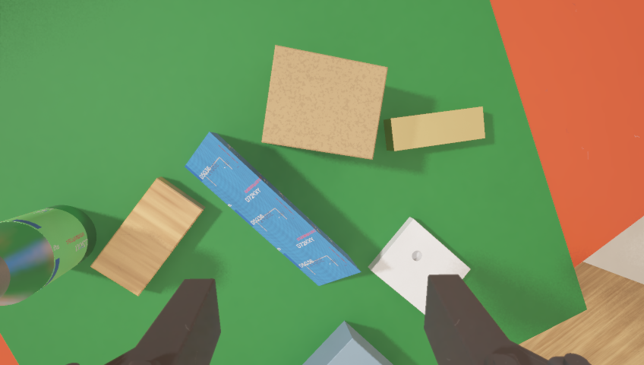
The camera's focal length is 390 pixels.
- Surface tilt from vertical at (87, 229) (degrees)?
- around 0 degrees
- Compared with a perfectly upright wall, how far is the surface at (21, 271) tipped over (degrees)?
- around 26 degrees
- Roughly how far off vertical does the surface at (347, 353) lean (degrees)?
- around 90 degrees
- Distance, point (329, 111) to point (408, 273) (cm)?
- around 15.1 centimetres
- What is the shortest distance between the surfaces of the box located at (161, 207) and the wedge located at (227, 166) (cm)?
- around 1.2 centimetres
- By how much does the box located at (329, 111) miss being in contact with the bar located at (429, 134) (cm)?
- around 1.9 centimetres
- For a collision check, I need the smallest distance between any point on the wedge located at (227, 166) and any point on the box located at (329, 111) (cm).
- around 1.8 centimetres
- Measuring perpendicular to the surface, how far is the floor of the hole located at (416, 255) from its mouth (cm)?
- around 0.6 centimetres
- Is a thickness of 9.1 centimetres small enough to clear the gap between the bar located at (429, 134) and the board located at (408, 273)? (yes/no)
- no
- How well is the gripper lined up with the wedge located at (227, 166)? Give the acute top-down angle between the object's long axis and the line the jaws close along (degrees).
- around 45 degrees
